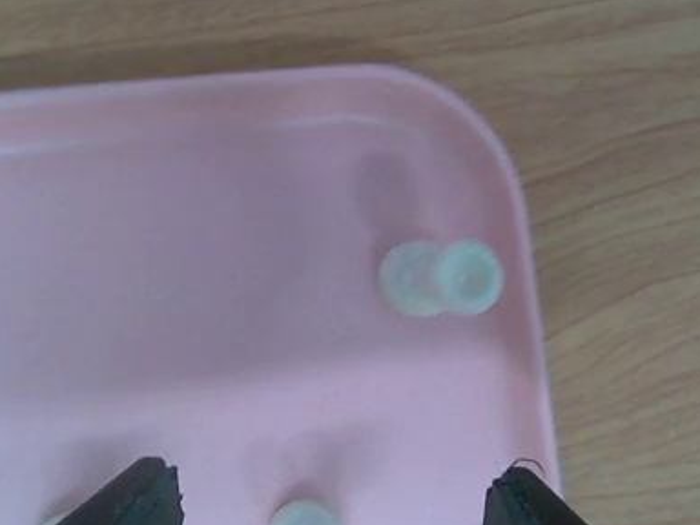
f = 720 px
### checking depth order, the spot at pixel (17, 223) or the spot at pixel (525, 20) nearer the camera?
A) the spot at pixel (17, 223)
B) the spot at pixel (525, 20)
A

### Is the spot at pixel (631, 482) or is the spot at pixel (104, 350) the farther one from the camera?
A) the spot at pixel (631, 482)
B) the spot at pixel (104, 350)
A

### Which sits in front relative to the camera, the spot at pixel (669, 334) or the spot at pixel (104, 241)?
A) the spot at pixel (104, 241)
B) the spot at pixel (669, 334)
A

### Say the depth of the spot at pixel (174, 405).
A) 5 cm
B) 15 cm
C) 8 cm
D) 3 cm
B

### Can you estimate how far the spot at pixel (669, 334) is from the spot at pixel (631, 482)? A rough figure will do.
4 cm

